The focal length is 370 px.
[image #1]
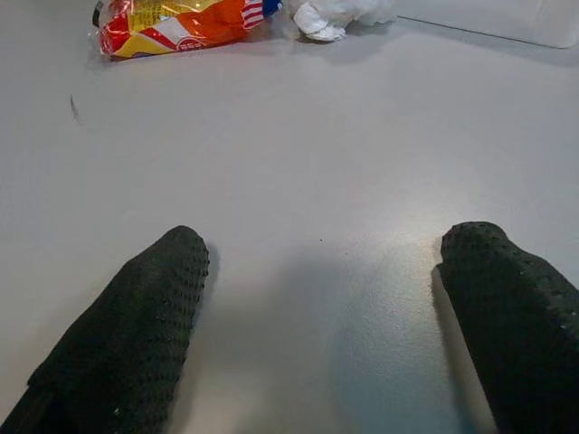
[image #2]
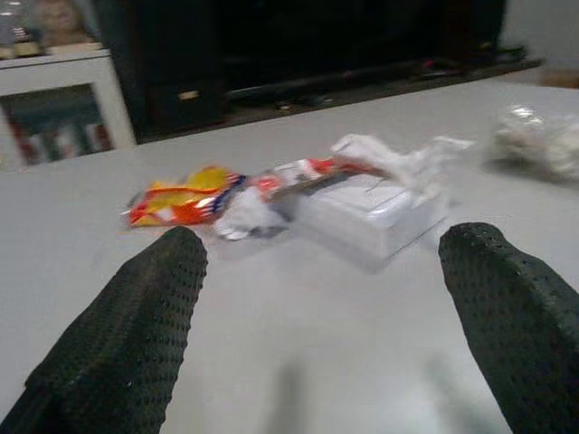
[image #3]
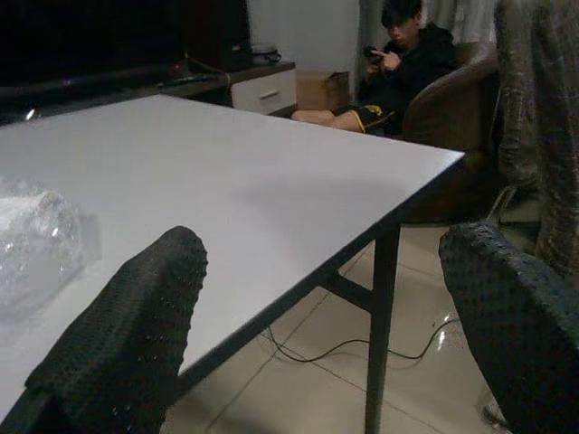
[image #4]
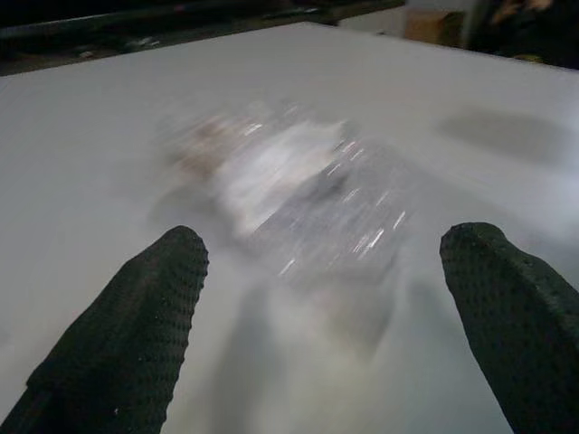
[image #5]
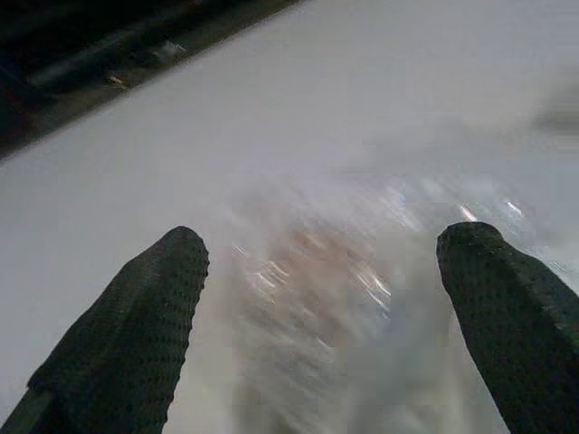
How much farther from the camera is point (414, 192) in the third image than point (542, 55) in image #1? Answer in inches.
7.7
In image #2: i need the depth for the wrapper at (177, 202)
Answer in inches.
14.8
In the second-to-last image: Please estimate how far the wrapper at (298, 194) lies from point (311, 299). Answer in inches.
2.7
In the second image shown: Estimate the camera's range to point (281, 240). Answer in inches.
13.6
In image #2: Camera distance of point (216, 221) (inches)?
13.7
